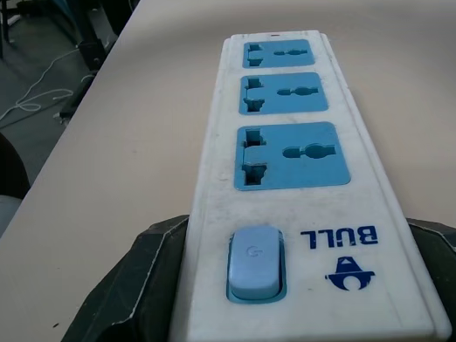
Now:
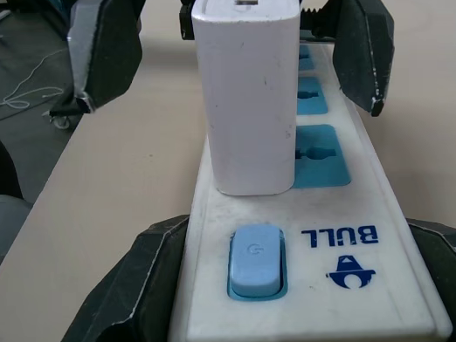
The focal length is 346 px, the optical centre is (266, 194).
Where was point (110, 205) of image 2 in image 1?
[113, 203]
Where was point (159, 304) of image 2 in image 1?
on the gripper
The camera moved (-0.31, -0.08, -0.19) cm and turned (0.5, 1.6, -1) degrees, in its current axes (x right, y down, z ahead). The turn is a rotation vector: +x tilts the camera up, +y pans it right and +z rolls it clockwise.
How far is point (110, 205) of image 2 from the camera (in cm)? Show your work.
Same point in image 1: (113, 203)
Lens distortion: small
Without the rotation = (113, 203) rotated by (-0.5, -1.6, 1) degrees = (101, 203)
Parallax in x = 101 - 110 = -9 px, too small to triangulate
Estimated depth: about 15.0 cm
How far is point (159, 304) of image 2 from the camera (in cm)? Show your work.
Same point in image 1: it moves with the camera, so can't triangulate
Estimated depth: about 6.6 cm
